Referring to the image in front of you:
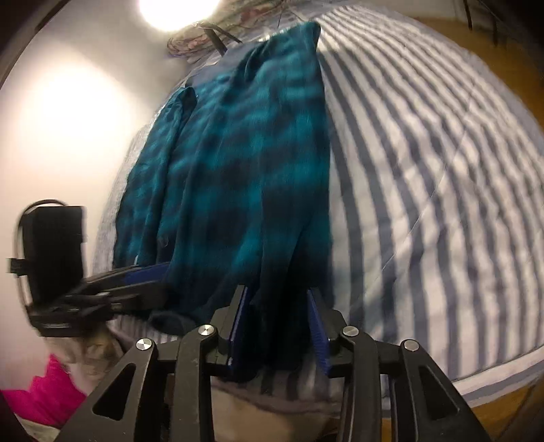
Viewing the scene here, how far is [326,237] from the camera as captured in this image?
0.14m

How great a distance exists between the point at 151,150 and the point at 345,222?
37.5 centimetres

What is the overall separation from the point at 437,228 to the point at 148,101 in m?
1.10

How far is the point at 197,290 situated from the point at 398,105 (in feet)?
0.80

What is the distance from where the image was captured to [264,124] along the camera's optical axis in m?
0.18

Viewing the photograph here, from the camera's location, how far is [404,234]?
11.4 centimetres

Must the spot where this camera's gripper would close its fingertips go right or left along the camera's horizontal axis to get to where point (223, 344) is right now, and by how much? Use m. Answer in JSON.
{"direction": "left", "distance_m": 0.020}

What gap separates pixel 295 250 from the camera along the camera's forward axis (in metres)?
0.14

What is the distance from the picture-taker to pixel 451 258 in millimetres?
92

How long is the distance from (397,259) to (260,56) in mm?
339

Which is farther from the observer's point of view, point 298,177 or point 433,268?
point 298,177

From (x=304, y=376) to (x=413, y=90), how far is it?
0.869 ft

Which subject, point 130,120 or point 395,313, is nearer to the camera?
point 395,313

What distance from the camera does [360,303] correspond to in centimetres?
11.3

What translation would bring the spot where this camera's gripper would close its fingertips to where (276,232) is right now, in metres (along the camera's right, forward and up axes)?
(0.001, 0.007, 0.038)

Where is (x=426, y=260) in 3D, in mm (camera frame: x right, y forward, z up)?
(91, 101, -15)

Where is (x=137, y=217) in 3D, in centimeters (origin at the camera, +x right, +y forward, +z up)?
(-20.7, 27.3, 2.7)

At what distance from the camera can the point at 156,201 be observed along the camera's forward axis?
0.789ft

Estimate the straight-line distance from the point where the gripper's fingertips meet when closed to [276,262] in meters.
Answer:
0.02

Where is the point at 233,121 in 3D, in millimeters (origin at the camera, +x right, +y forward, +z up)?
(-45, 211, 129)

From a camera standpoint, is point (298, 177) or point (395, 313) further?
point (298, 177)

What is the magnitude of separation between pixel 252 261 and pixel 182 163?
186 mm

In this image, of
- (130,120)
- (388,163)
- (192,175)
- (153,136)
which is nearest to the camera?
(388,163)

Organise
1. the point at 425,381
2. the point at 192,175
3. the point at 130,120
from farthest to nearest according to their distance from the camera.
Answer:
the point at 130,120, the point at 192,175, the point at 425,381

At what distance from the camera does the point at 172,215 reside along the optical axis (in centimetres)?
21.5

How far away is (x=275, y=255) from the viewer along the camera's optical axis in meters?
0.13

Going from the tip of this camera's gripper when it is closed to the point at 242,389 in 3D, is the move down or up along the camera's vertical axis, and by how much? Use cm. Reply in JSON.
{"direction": "down", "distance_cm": 8.7}
